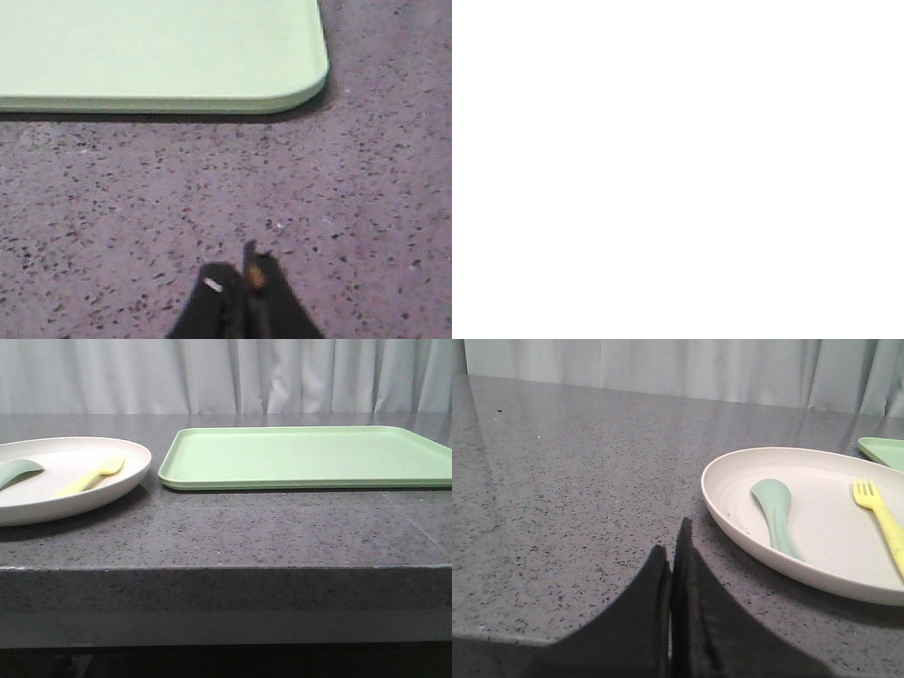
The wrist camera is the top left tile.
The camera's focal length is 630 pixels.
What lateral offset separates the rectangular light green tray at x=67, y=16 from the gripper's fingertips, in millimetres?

103 millimetres left.

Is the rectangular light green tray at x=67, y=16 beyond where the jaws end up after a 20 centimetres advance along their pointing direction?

Yes.

